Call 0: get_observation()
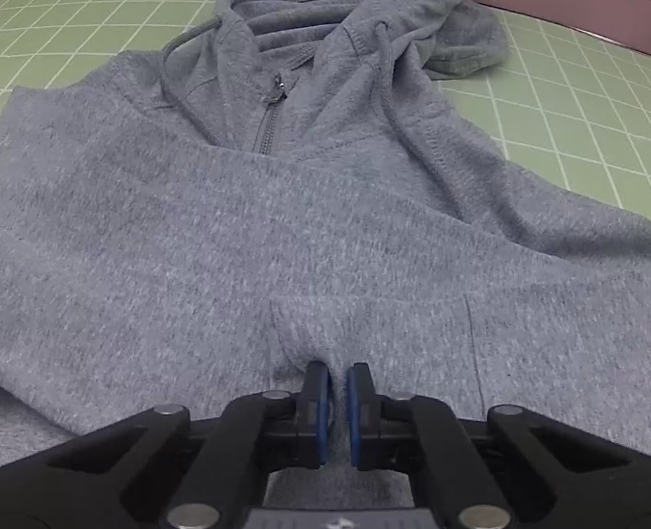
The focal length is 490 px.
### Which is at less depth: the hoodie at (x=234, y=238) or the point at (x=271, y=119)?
the hoodie at (x=234, y=238)

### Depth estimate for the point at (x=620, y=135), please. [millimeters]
311 millimetres

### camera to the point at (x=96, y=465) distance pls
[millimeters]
76 millimetres

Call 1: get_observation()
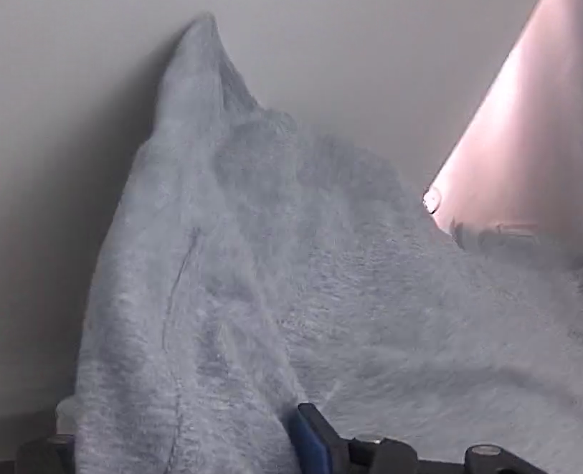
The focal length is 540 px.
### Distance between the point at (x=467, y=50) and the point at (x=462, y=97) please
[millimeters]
39 millimetres

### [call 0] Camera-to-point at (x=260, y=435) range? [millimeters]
88 millimetres

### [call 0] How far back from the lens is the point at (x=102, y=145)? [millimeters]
201 millimetres

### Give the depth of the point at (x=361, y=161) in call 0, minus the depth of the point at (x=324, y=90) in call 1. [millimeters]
-58 millimetres

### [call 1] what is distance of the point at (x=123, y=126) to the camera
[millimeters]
218 millimetres

